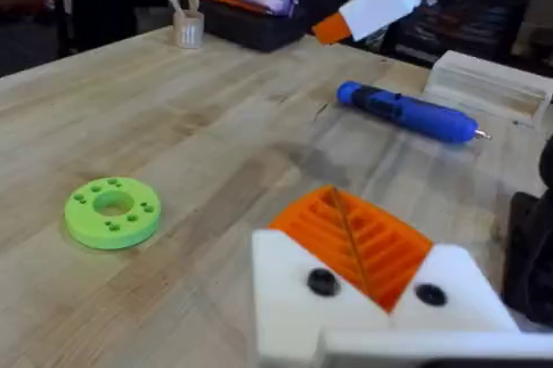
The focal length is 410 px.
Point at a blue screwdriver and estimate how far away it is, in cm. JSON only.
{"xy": [440, 122], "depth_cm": 59.8}
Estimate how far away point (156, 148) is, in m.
0.514
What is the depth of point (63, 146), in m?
0.494
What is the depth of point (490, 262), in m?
0.417
